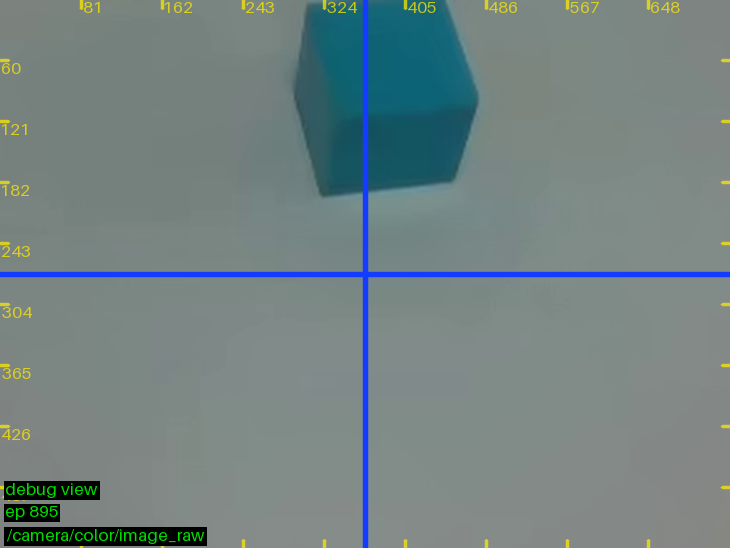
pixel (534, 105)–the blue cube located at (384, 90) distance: 3 inches
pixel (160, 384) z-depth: 14 inches
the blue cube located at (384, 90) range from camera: 14 inches
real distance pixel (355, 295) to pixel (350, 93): 2 inches
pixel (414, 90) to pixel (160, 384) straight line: 4 inches
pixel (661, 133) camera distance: 17 inches
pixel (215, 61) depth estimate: 16 inches
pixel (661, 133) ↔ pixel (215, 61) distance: 5 inches
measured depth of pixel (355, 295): 15 inches
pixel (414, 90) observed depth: 14 inches
